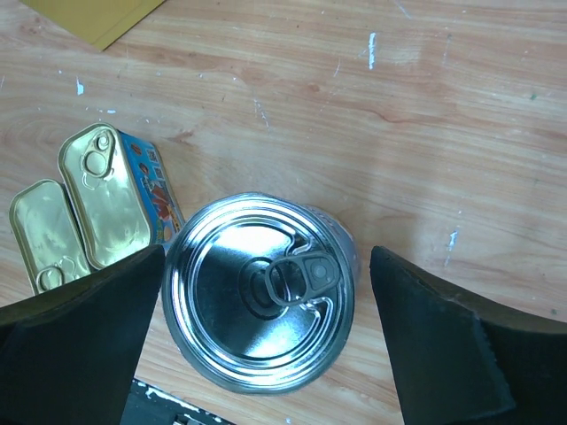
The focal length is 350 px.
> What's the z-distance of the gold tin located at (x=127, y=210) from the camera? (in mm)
234
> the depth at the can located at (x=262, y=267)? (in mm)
146
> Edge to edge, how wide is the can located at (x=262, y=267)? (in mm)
82
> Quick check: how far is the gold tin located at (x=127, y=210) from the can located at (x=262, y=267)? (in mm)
133
